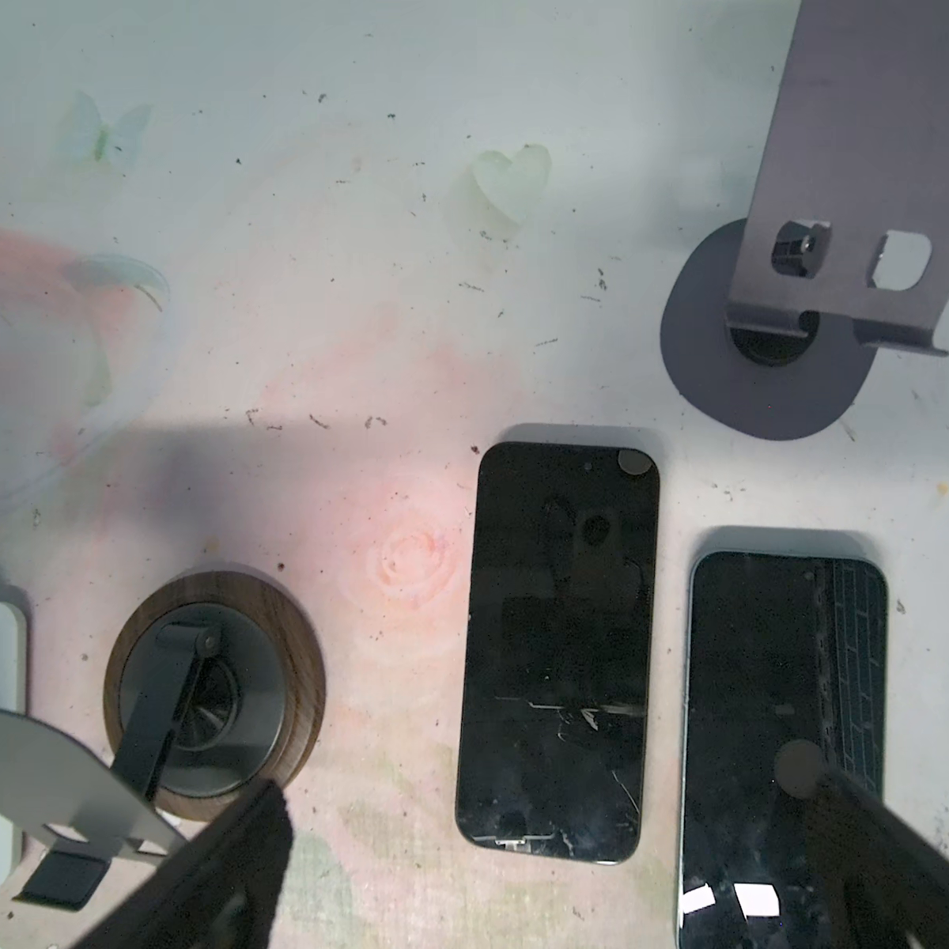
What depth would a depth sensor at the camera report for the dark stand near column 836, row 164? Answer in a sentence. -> The dark stand near column 836, row 164 sits about 140 mm away.
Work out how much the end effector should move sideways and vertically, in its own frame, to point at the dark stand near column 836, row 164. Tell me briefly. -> It's 78 mm right and 97 mm up.
